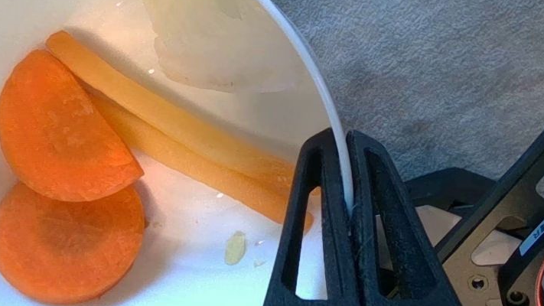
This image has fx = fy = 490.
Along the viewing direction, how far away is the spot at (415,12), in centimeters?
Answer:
69.5 centimeters, roughly.
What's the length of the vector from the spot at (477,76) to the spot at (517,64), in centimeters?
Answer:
Around 5.9 centimeters.
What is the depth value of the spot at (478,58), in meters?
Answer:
It's about 0.705 meters away.
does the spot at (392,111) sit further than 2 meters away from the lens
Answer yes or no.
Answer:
No.
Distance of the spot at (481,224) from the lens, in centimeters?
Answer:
25.8 centimeters or so.
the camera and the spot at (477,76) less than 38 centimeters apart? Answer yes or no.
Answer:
No.
